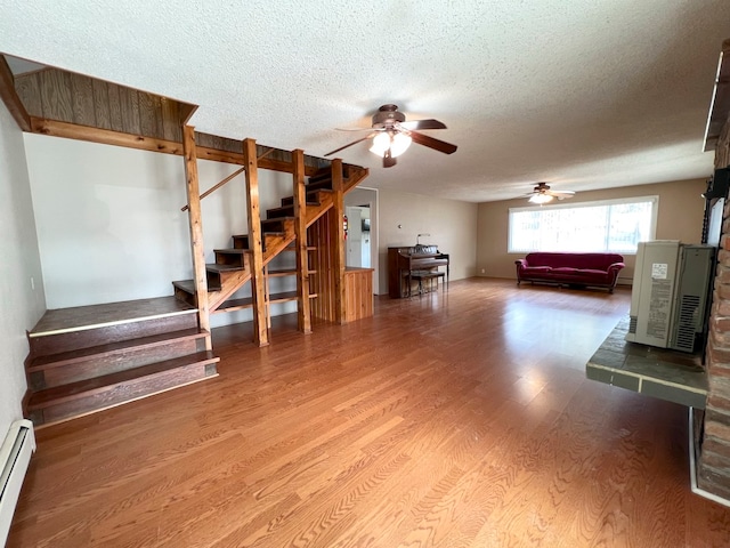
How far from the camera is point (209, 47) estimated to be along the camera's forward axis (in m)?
1.74

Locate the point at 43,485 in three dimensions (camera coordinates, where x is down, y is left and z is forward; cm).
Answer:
(110, 167, 154)

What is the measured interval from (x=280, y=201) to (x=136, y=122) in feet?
6.39

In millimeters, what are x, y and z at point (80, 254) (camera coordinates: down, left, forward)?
(-217, 3088, 3227)

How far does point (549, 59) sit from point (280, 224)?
3.24 metres

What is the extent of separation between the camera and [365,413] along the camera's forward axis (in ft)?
7.00

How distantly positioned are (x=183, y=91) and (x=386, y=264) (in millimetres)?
4890

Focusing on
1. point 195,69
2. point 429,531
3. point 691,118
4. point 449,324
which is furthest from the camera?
point 449,324

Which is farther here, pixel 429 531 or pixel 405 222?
pixel 405 222

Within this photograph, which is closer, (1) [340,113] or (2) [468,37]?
(2) [468,37]

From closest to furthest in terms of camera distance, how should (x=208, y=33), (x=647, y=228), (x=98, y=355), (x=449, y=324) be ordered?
(x=208, y=33) → (x=98, y=355) → (x=449, y=324) → (x=647, y=228)

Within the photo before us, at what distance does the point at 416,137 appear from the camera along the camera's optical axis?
2664 millimetres

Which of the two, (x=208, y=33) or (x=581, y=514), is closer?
(x=581, y=514)

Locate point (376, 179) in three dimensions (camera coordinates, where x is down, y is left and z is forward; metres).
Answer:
(-1.75, -0.22, 5.53)

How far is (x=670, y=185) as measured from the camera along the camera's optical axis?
6266 millimetres

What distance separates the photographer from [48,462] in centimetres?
171

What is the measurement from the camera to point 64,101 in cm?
307

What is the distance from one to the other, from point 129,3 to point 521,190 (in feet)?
24.0

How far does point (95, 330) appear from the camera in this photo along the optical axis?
2496mm

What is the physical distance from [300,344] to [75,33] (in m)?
3.03

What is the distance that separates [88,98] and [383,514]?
462 centimetres

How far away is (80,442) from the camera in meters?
1.88

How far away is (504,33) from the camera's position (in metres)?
1.64
